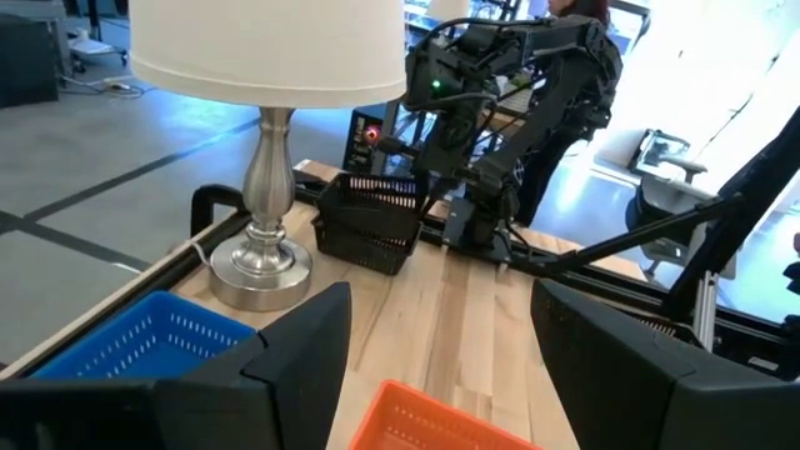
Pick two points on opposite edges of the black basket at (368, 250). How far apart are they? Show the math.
Actual size ≈ 14.8 cm
Edge pixels: (316, 241), (412, 248)
Apparent size = sqrt((412 - 316)^2 + (248 - 241)^2) = 96 px
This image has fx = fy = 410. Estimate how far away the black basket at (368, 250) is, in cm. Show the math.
Distance from the camera = focal length * actual size / apparent size = 410 * 14.8 / 96 = 63.2 cm
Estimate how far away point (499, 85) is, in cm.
60.5
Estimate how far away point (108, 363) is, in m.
0.35
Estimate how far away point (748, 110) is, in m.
3.41
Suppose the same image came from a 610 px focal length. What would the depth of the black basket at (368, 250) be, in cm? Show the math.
Distance from the camera = focal length * actual size / apparent size = 610 * 14.8 / 96 = 94.0 cm
